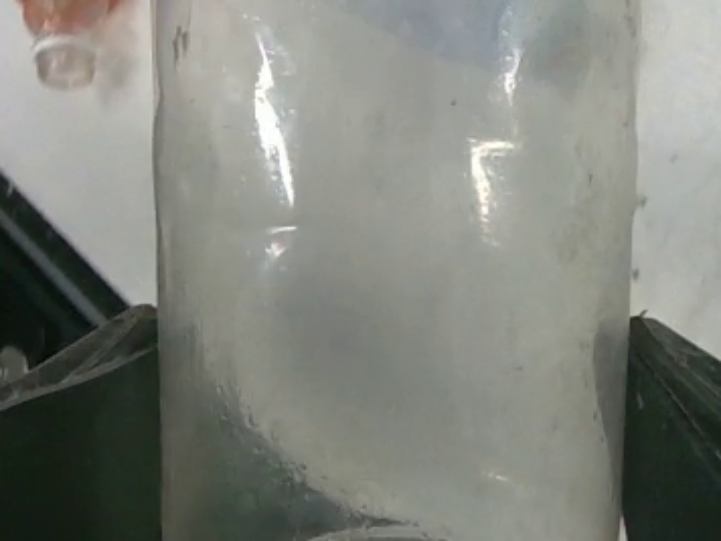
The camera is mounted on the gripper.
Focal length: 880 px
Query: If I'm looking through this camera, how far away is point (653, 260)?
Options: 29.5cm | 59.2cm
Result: 29.5cm
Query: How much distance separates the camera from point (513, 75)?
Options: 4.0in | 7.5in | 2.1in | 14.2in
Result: 4.0in
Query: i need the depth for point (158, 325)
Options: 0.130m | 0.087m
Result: 0.130m
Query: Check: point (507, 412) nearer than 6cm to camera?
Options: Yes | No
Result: No
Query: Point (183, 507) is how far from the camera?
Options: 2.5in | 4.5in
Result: 4.5in
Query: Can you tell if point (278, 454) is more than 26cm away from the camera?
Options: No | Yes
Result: No
